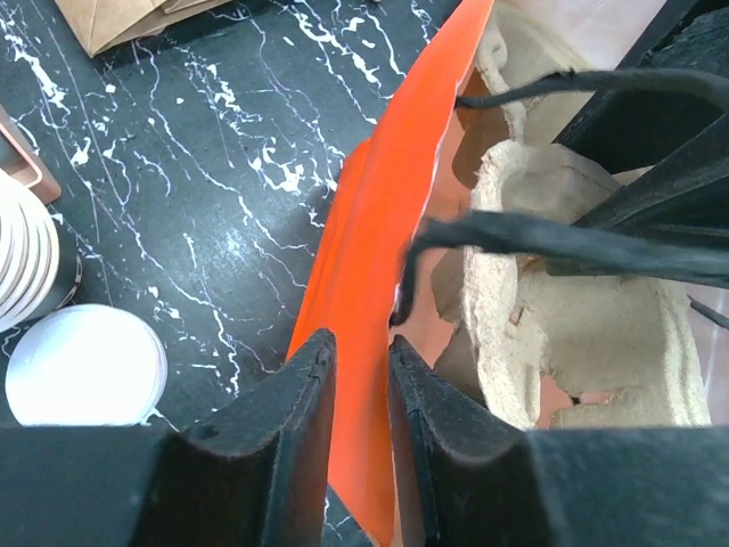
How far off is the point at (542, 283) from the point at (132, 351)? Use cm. 26.0
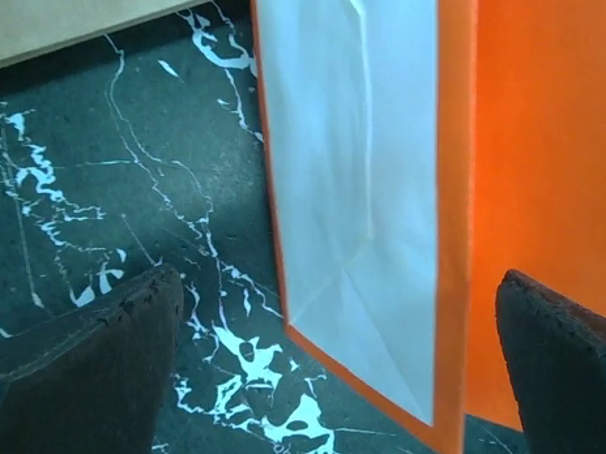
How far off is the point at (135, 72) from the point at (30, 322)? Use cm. 11.8
